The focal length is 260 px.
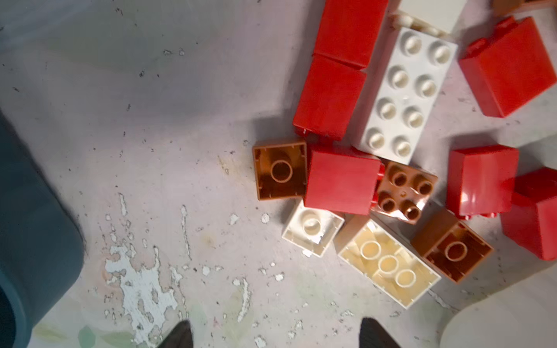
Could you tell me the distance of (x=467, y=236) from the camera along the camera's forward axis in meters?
0.17

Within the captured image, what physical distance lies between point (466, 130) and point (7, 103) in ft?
0.98

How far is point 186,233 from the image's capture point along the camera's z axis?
19.5 cm

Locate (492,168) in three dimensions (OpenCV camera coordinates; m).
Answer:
(0.131, -0.003, 0.161)

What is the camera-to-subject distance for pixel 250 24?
0.15m

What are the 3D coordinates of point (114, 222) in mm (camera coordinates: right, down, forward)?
(-123, 34, 194)

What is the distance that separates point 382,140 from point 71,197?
0.22 metres

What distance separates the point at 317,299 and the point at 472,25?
0.656ft

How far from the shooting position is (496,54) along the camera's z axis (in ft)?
0.47

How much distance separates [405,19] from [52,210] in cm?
24.8

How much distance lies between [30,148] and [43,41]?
6.9cm

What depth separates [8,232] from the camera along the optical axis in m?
0.14

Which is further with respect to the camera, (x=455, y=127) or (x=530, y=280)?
(x=530, y=280)

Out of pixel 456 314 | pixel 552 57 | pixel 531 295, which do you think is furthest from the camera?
pixel 456 314

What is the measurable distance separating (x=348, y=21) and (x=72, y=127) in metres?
0.18

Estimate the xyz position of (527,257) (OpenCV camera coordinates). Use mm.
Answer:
(183, 58, 194)

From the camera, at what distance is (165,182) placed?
0.604 ft

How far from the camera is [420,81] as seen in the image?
5.72 inches

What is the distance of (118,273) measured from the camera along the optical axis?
0.21 m

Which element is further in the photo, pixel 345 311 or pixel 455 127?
pixel 345 311

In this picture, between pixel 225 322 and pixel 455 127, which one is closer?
pixel 455 127

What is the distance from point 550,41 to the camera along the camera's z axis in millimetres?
154

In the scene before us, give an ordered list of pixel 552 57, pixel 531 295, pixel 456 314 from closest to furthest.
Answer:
pixel 552 57, pixel 531 295, pixel 456 314
